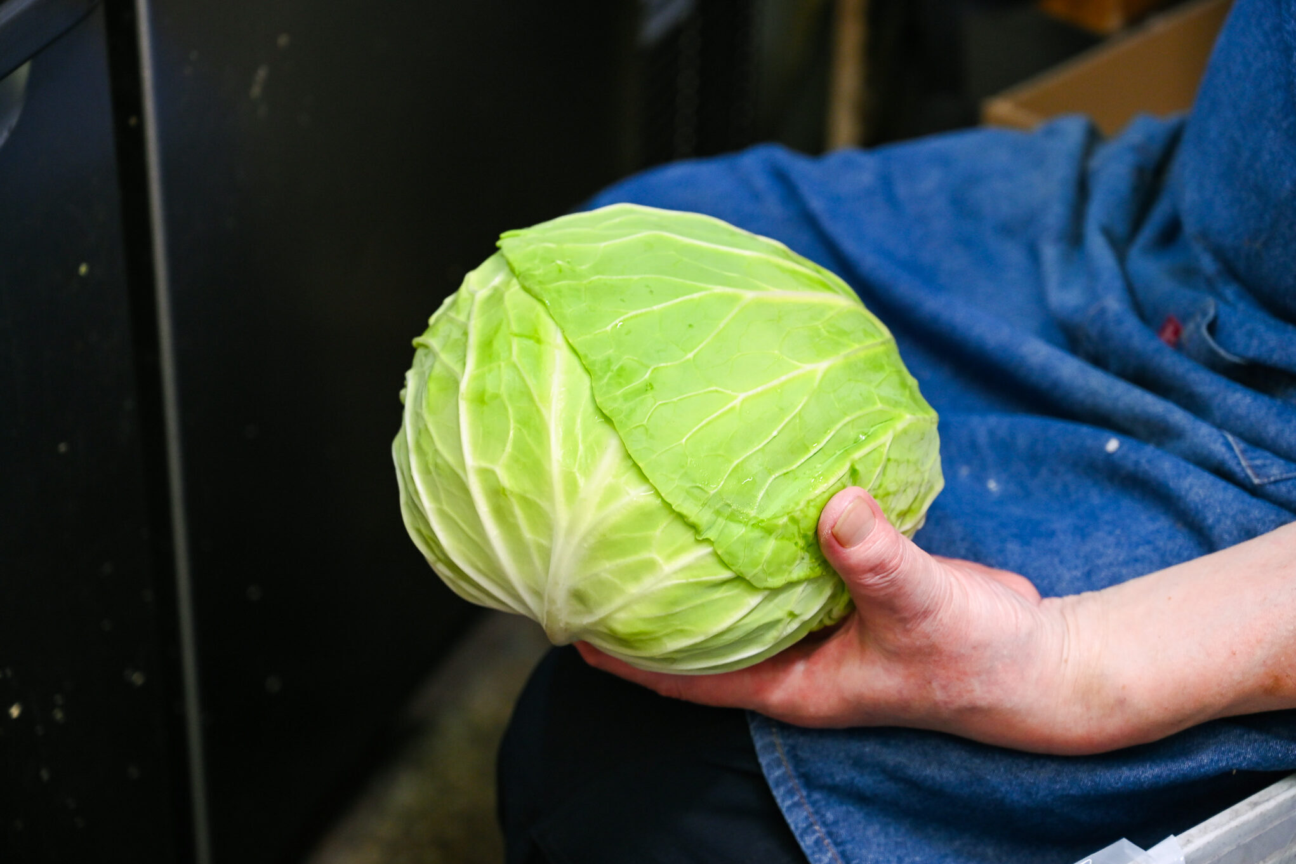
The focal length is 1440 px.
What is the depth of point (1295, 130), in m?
0.587
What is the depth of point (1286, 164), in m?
0.591
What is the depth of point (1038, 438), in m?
0.641
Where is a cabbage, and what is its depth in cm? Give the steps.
Pixel: (654, 434)
Opposite edges: (405, 423), (937, 450)
Size in pixels = sqrt((937 - 405)^2 + (450 - 423)^2) = 533 px
True size ≈ 20.0 cm
Distance from the camera = focal length * true size / size in pixels = 1440 * 20.0 / 533 = 54.0 cm
